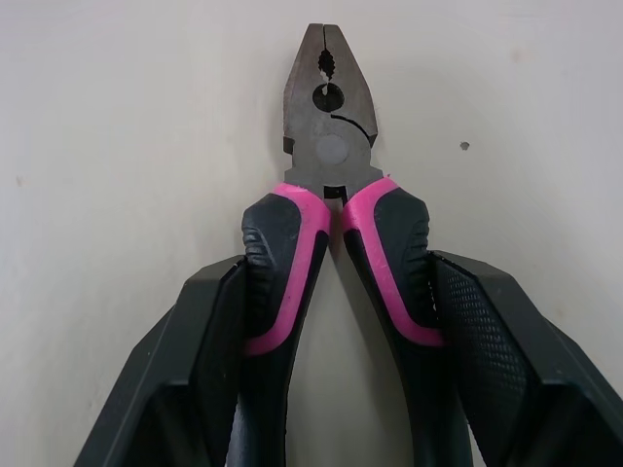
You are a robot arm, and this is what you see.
Can you tell how far the pink-and-black pliers at column 331, row 117 is from the camera? Use a full sentence.
In camera coordinates, the pink-and-black pliers at column 331, row 117 has a depth of 10.9 centimetres.

Give me the range from the camera to pixel column 196, row 347. Use a full sentence.
From the lens, pixel column 196, row 347 is about 6.1 centimetres away.

Q: distance between pixel column 432, row 277 and the pink-and-black pliers at column 331, row 117? Use a full sentence.
The direct distance between pixel column 432, row 277 and the pink-and-black pliers at column 331, row 117 works out to 5.3 centimetres.

From the camera's viewpoint, is pixel column 511, row 450 closer in than pixel column 498, row 233?
Yes.

